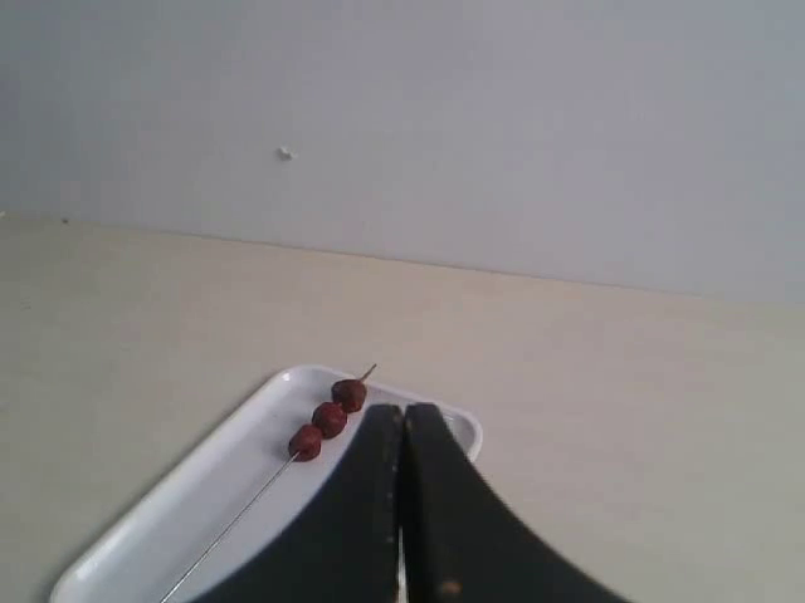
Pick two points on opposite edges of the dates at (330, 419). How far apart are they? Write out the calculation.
Actual size ≈ 2.6 cm
Endpoints: (319, 405), (340, 432)
Size in pixels = √((340 - 319)² + (432 - 405)²) = 34 px
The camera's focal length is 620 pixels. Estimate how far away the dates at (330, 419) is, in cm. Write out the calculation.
Distance from the camera = focal length × actual size / size in pixels = 620 × 2.6 / 34 = 47.4 cm
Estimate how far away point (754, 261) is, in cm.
56.2
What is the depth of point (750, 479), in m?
0.419
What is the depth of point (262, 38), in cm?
63.4
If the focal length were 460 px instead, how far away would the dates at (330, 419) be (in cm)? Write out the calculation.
Distance from the camera = focal length × actual size / size in pixels = 460 × 2.6 / 34 = 35.2 cm
